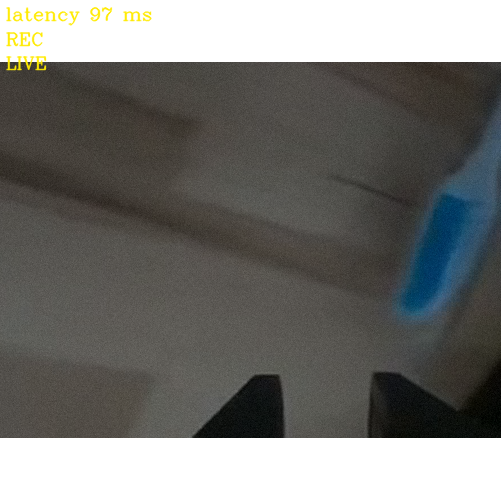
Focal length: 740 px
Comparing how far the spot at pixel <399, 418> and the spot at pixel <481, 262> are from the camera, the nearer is the spot at pixel <399, 418>.
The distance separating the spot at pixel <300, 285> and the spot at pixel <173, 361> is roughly 3 centimetres.
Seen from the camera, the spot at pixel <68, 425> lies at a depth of 17 centimetres.
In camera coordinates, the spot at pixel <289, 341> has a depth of 17 centimetres.
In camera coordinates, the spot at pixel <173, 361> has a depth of 16 centimetres.
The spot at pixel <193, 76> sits 13 centimetres from the camera.
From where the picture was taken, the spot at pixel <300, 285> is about 16 centimetres away.
